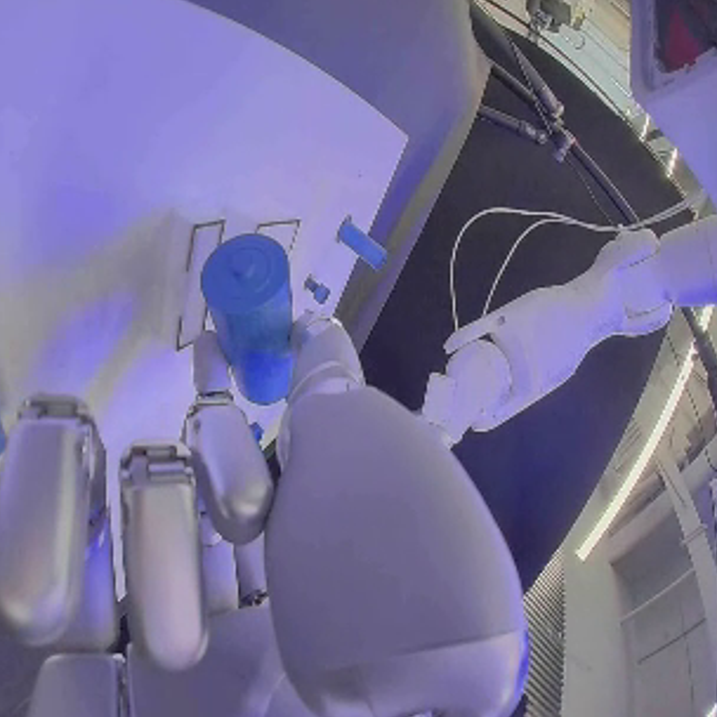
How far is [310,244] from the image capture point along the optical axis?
0.785ft

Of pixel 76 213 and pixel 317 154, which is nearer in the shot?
pixel 76 213

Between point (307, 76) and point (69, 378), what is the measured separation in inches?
6.45

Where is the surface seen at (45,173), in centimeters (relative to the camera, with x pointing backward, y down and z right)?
(-5.7, -4.8, -8.5)

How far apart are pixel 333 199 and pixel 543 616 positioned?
77.63 inches

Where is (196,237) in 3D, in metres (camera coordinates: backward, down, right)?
(-0.120, -0.043, -0.066)

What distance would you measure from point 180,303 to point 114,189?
0.200ft

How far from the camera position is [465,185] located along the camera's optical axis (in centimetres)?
70.4

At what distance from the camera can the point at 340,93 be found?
0.18m

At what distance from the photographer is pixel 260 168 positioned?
0.489 ft

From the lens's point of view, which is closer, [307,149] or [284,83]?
[284,83]

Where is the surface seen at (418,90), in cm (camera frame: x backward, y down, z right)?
(-28.4, -21.3, 6.8)

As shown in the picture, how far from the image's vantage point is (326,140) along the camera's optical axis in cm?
19.1

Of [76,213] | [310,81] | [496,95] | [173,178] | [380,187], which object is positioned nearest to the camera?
[76,213]

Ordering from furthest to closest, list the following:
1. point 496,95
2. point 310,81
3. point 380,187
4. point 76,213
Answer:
point 496,95
point 380,187
point 310,81
point 76,213

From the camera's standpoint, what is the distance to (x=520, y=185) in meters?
0.67

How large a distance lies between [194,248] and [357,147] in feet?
0.52

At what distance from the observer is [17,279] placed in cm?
6.0

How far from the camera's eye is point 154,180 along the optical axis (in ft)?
0.32

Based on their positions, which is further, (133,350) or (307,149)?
(307,149)

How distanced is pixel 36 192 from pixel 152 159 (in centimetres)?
4.3

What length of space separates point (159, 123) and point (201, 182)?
3.2 cm

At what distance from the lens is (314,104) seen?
0.534 feet
